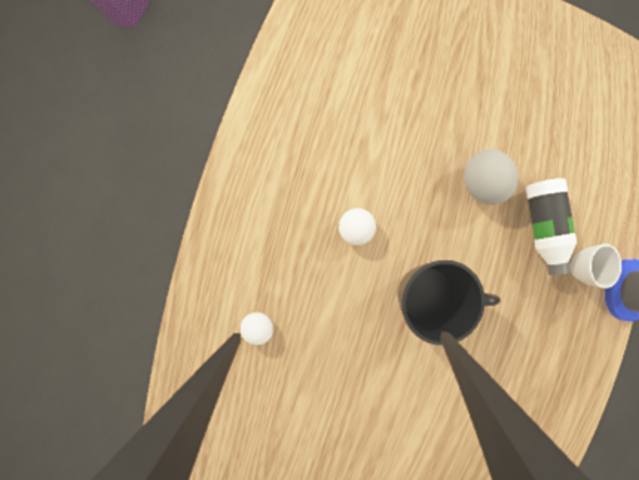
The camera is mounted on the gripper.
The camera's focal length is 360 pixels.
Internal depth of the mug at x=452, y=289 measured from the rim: 4.0 in
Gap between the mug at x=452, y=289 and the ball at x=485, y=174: 3.5 in
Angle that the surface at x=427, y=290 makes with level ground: 0°
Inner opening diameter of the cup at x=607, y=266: 1.9 in
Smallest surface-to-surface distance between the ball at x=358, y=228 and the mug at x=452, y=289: 2.3 in
